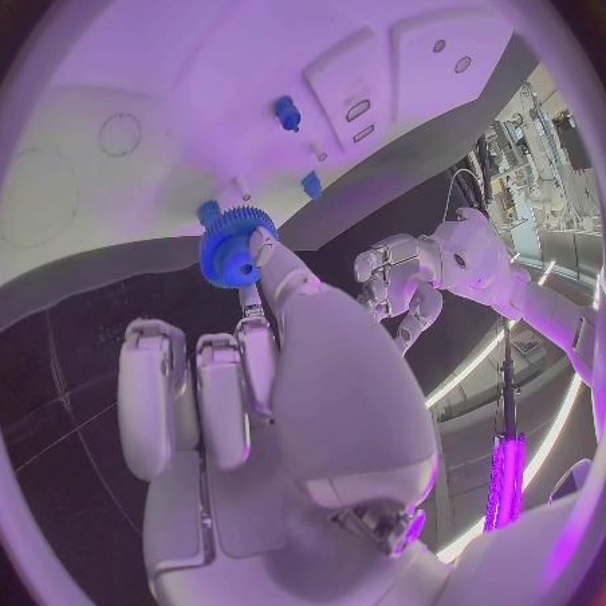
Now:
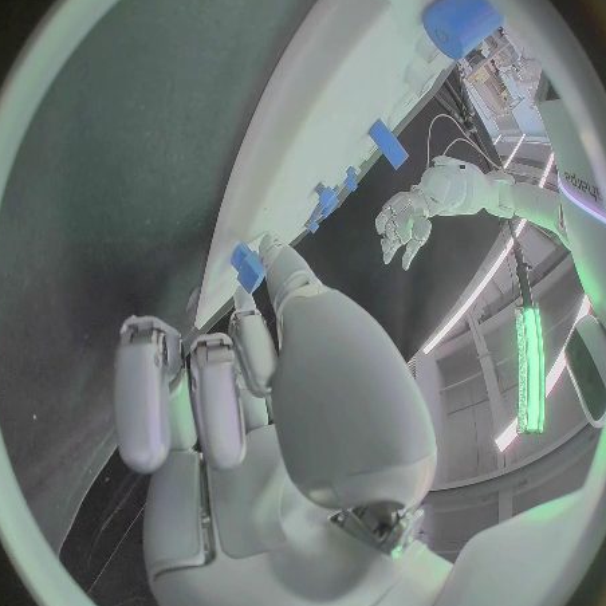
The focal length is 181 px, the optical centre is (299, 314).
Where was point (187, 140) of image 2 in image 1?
moved
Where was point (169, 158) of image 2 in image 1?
moved
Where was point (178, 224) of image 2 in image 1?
moved
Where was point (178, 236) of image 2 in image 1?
moved
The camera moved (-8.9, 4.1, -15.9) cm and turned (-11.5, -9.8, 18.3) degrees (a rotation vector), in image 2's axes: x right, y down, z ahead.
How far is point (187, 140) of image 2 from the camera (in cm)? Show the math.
In image 1: it moved, so can't triangulate
Depth by eye ≈ 3.6 cm
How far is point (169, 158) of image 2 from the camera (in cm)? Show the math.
In image 1: it moved, so can't triangulate
Depth by eye ≈ 3.5 cm
